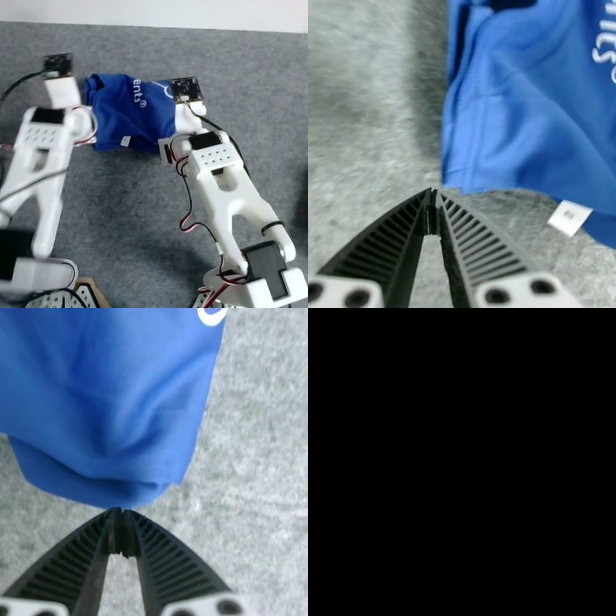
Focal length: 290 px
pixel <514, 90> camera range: 16.6 centimetres
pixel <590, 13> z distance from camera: 17.1 centimetres
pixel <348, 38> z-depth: 16.4 centimetres
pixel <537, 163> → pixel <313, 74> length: 13.8 centimetres
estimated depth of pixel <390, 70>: 17.0 centimetres
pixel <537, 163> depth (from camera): 17.0 centimetres
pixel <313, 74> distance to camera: 16.3 centimetres
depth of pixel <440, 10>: 17.2 centimetres
